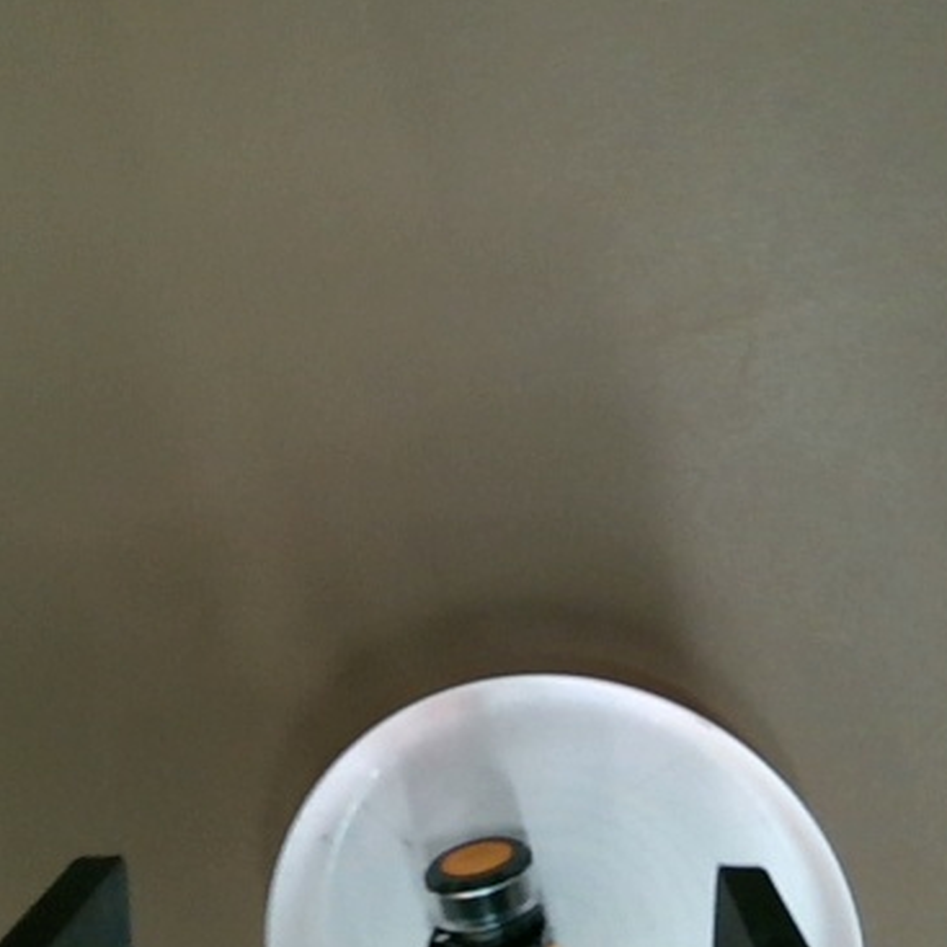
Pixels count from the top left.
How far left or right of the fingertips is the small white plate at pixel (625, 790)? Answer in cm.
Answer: Right: 5.3 cm
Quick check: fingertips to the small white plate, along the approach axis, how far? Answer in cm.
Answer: ~14.5 cm
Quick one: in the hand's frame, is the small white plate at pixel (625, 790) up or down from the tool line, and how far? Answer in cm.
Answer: Down: 4.0 cm
